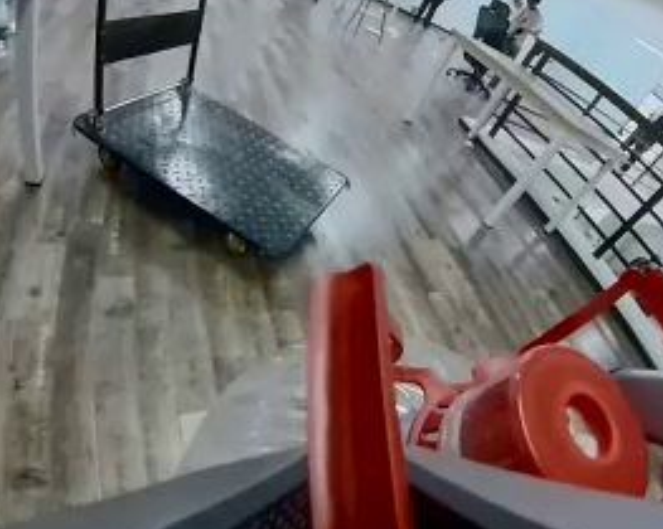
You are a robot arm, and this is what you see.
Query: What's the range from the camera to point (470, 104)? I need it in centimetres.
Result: 379.3 centimetres
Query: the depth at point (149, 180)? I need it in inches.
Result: 43.5 inches
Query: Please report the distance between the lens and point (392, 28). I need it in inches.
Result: 197.0 inches
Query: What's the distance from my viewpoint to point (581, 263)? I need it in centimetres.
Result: 231.9 centimetres
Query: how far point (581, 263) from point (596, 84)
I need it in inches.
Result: 50.7 inches
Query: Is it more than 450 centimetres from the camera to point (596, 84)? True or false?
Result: false
